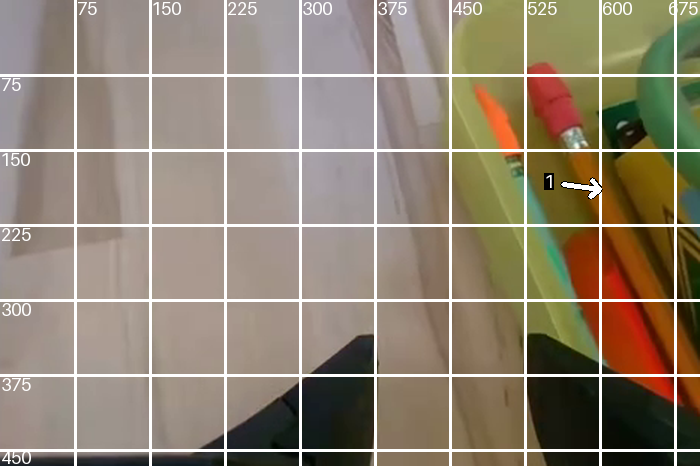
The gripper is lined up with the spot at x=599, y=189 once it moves 1.6 inches to the right and 1.2 inches up.
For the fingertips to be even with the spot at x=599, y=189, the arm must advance 1.5 inches.
